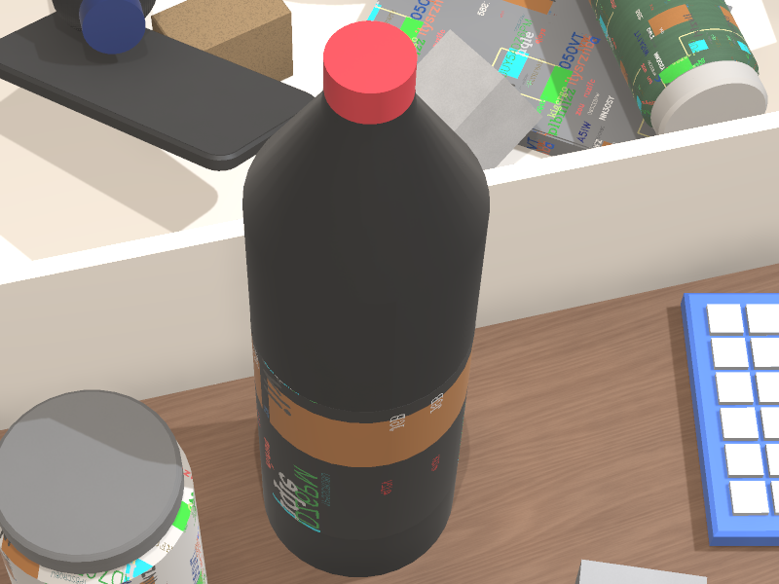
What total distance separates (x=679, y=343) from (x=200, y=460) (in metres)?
0.239

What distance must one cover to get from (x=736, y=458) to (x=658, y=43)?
0.206m

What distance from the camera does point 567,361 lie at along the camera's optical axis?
2.915 feet

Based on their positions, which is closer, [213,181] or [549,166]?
[549,166]

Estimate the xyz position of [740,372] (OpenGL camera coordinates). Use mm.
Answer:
(166, -38, -868)

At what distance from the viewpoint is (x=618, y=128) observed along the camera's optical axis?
941 millimetres

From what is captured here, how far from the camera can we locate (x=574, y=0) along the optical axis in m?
0.987

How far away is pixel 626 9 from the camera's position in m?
0.914

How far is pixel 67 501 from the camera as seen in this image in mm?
683

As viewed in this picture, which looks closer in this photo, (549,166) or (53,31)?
(549,166)

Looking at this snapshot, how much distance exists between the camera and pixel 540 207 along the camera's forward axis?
2.694 ft

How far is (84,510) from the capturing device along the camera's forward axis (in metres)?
0.682

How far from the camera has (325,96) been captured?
59.6 centimetres

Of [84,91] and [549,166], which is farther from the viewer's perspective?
[84,91]

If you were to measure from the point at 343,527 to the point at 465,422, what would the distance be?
110 mm

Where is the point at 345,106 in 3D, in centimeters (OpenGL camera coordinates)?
(-1.4, 5.9, -58.7)

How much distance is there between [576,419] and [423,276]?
0.263m
